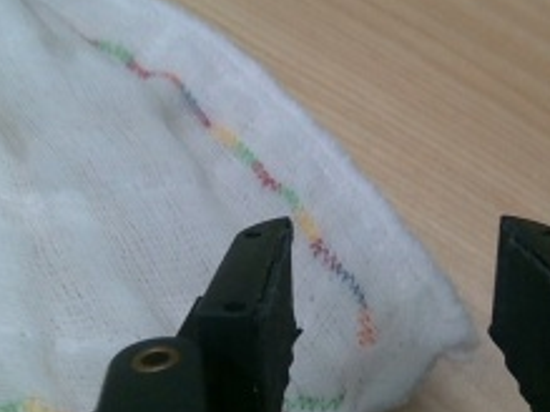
So how far away from us is the point at [214, 217] in this picture? Round it. 0.15 m or so.
I'd like to know the distance between the point at [197, 260] and the point at [237, 28]. Round it. It comes to 0.10 m.
Based on this photo, what's the distance between the point at [214, 217] and the point at [154, 69]? Round it. They're about 0.06 m apart.
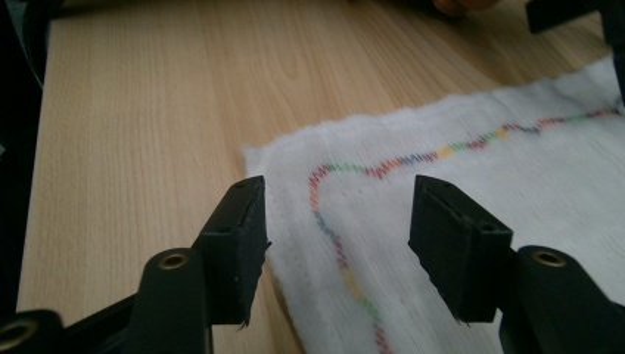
So how far away from us is the point at [187, 132] in this picture? Round it. 0.16 m or so.
I'd like to know the distance between the point at [429, 329] and the point at [78, 242]. Round it. It comes to 0.14 m.
Based on this photo, what's the distance between the point at [397, 158] and the point at [335, 33]? Round it. They're about 0.10 m apart.
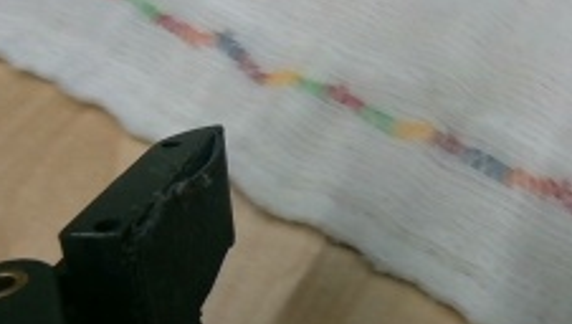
So how far away from us is the point at [229, 34] in this picture? Round it. 0.15 m or so.
I'd like to know the distance between the point at [21, 234] and the point at [229, 34]. Round it. It comes to 0.07 m.
Based on this photo, what's the distance between the point at [269, 105] and the point at [168, 143]? Round it. They're about 0.05 m apart.
